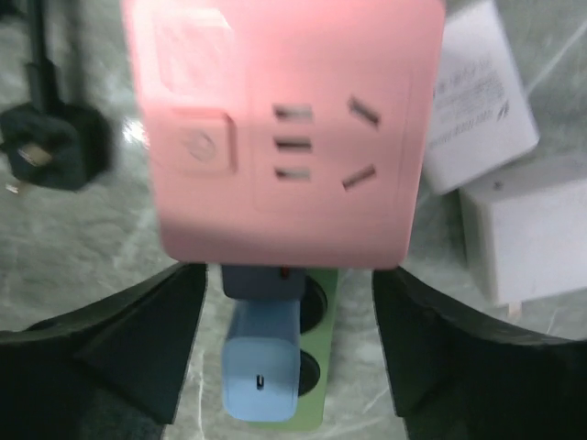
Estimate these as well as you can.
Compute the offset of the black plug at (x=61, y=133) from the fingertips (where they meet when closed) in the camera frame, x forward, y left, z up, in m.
(-0.004, 0.092, 0.053)
